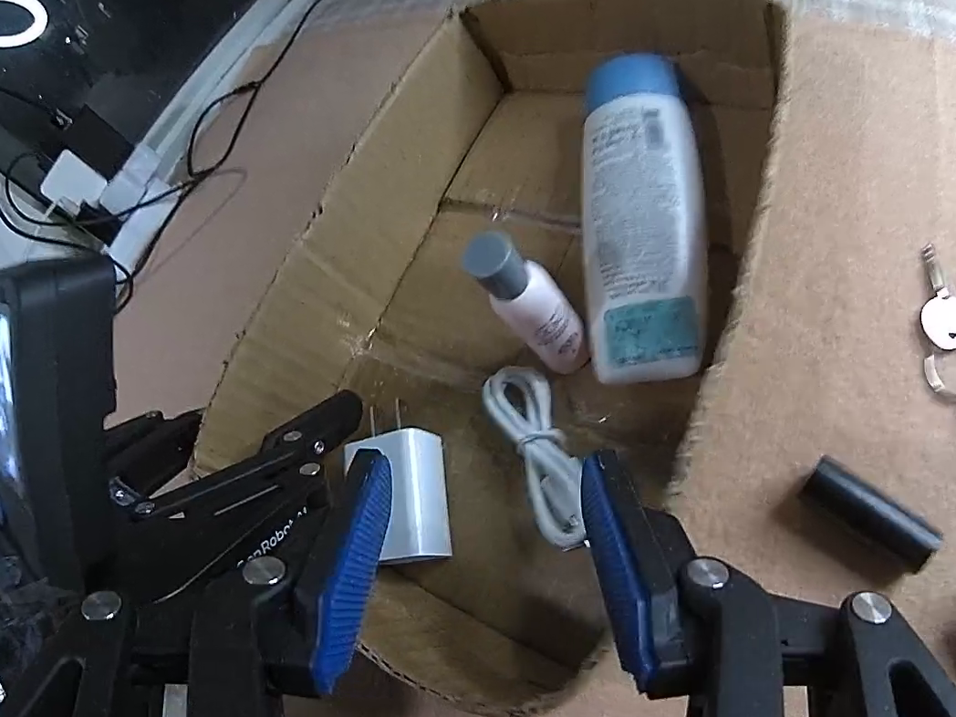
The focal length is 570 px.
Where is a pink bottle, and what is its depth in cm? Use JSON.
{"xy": [528, 316], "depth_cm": 17.4}
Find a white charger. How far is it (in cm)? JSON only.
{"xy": [410, 490], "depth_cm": 18.9}
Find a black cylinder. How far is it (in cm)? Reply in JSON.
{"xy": [874, 515], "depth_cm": 13.4}
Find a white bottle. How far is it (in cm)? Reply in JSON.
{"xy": [641, 233], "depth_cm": 18.9}
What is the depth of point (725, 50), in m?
0.208
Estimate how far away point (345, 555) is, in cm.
8.4
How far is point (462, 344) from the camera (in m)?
0.238
